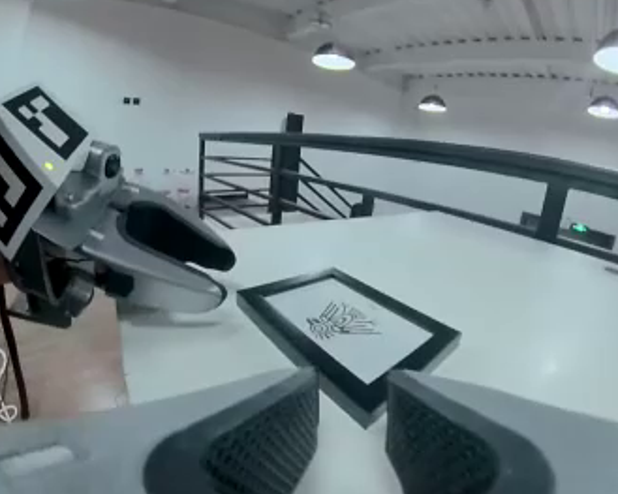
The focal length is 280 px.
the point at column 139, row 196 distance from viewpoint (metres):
0.22
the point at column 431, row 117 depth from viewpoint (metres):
5.29
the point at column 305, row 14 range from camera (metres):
3.36
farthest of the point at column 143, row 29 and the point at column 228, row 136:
point at column 143, row 29
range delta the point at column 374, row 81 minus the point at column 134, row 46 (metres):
2.13
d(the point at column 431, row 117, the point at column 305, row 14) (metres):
3.37
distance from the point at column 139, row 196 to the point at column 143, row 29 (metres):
4.13
